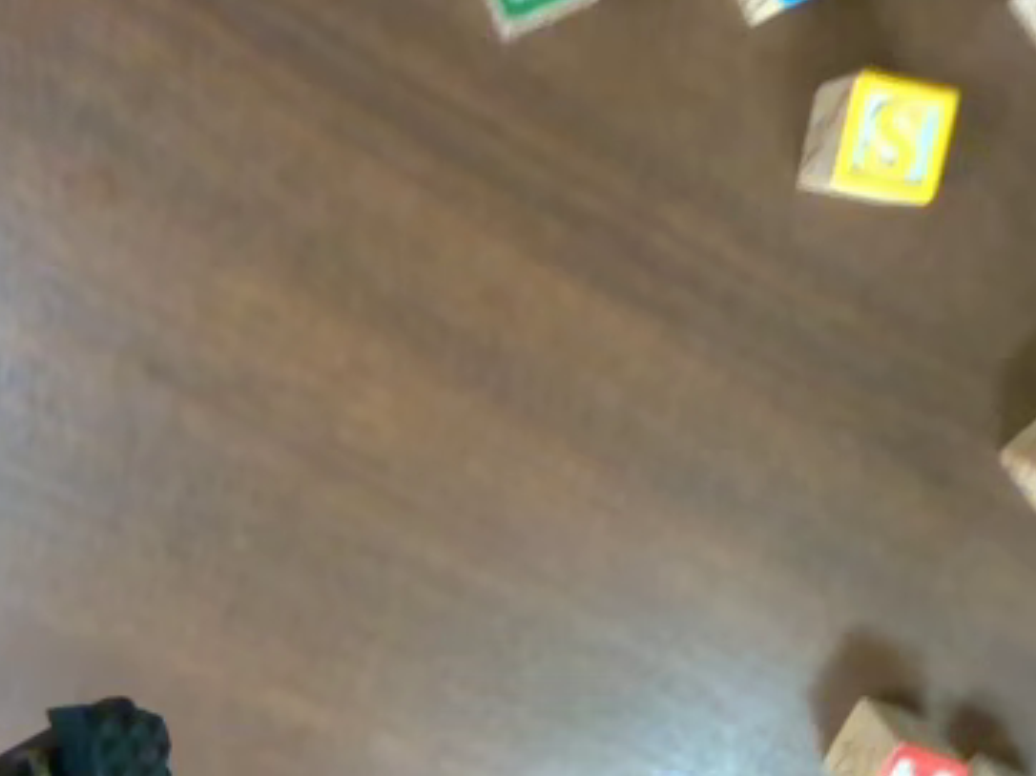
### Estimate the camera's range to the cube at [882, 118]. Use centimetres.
25.2 centimetres.

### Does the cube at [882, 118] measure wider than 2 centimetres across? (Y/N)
Y.

